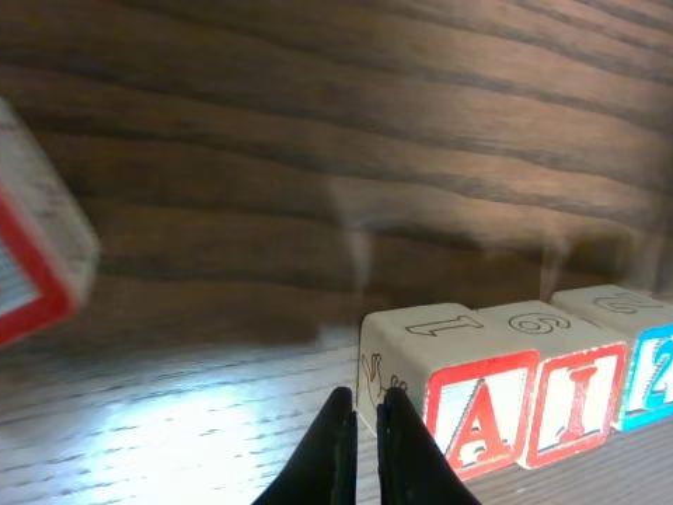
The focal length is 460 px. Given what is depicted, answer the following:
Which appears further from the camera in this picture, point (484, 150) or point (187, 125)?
point (484, 150)

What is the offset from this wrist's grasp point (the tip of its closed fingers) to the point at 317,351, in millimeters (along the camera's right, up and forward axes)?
(-9, 10, 15)

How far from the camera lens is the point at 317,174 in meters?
0.10

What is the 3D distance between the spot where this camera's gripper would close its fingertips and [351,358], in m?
0.02

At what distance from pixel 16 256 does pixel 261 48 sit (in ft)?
0.19

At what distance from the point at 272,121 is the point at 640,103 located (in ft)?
0.37

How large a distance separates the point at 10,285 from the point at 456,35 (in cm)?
9.8

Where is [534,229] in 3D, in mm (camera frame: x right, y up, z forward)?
(57, 7, 127)

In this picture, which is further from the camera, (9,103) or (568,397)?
(568,397)

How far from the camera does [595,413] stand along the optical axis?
10.9 cm

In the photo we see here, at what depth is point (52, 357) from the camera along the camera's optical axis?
0.09 metres

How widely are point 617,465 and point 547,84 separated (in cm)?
15.6

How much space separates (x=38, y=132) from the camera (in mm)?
79

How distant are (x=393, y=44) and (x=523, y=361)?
0.07m

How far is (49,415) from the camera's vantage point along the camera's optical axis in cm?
9.1

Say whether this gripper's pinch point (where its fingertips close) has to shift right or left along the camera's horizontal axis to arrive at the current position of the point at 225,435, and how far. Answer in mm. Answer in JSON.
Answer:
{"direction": "left", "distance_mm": 31}

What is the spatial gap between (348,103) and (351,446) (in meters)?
0.07

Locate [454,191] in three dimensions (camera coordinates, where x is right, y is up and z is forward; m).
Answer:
(0.030, 0.015, 0.114)

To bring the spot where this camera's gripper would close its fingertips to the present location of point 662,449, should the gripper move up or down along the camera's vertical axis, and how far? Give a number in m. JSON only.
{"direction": "down", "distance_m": 0.052}

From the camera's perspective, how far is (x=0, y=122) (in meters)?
0.07

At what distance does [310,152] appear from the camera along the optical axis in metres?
0.10

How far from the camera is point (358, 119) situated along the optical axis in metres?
0.10

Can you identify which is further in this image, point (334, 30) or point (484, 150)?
point (484, 150)

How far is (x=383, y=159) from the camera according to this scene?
10.4cm

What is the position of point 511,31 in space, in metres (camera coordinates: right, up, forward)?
(0.043, 0.054, 0.108)
